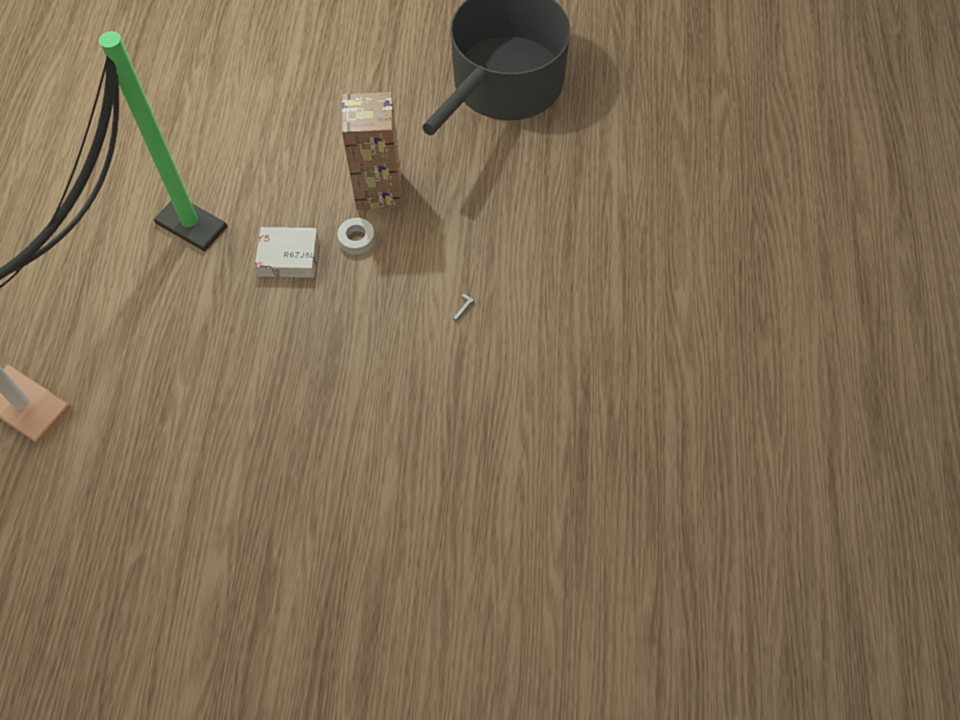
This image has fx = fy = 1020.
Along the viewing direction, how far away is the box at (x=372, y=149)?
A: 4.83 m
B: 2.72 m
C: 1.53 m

C

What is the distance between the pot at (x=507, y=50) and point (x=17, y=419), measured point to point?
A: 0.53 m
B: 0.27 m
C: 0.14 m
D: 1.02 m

D

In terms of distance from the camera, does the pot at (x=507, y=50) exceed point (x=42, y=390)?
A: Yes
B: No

A

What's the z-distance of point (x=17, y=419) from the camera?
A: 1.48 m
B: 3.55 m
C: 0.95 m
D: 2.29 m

A

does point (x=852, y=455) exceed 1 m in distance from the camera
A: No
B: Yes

B

